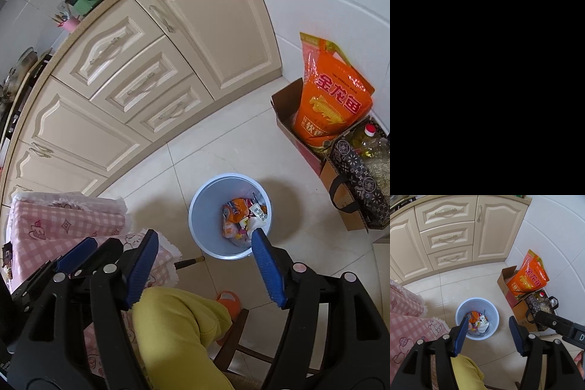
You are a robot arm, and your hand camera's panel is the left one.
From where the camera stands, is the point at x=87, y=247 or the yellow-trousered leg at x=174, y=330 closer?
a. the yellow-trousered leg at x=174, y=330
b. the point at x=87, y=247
b
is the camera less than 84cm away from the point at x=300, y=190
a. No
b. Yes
b
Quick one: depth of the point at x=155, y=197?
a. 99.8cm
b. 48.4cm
a
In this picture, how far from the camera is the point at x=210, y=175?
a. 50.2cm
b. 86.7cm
b
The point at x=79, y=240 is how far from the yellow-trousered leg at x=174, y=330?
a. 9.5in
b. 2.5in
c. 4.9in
a
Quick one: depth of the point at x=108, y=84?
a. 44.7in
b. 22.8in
b
